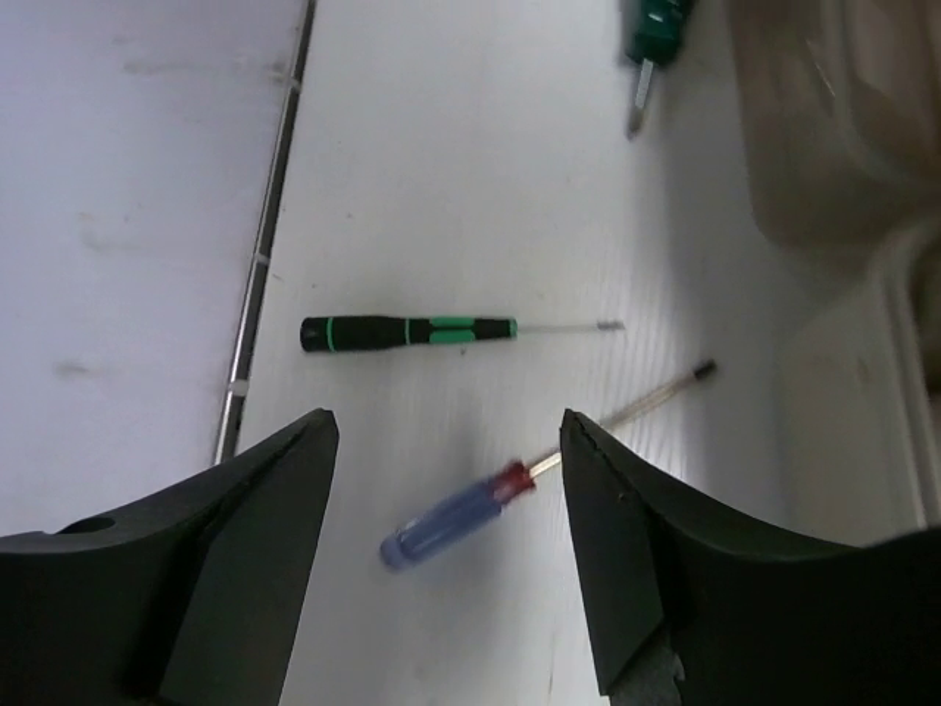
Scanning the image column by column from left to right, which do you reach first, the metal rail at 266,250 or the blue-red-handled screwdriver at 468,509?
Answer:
the metal rail
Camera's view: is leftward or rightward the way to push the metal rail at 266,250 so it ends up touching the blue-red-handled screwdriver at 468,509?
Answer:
rightward
